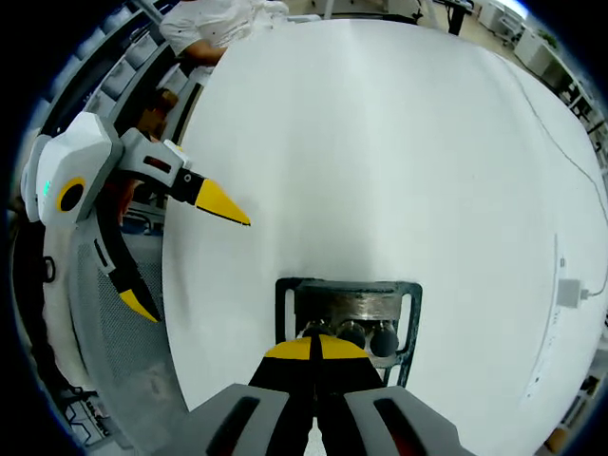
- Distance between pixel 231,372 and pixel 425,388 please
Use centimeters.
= 22.8
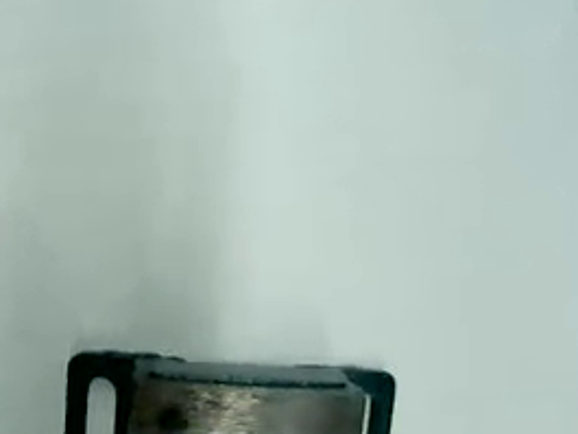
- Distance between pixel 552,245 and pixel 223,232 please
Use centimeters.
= 18.3
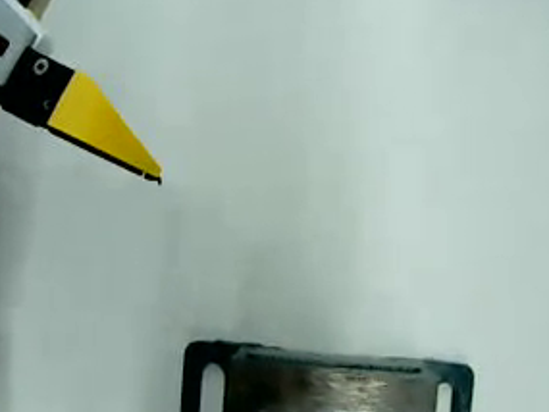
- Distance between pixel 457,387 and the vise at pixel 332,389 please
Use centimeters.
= 7.2
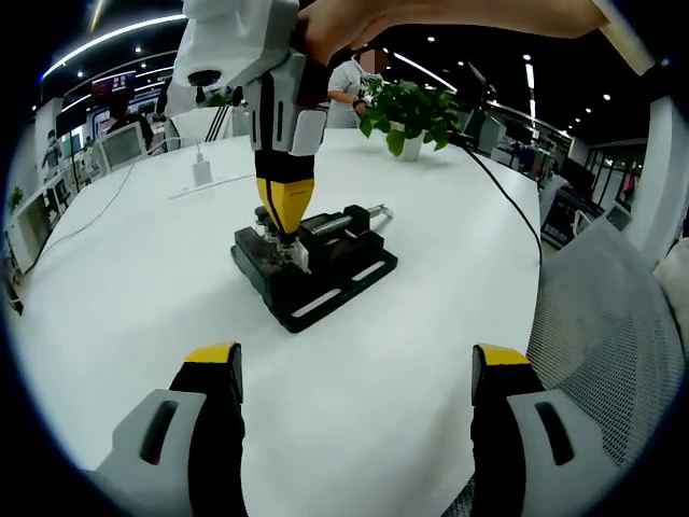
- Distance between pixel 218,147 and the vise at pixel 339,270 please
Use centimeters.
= 82.1
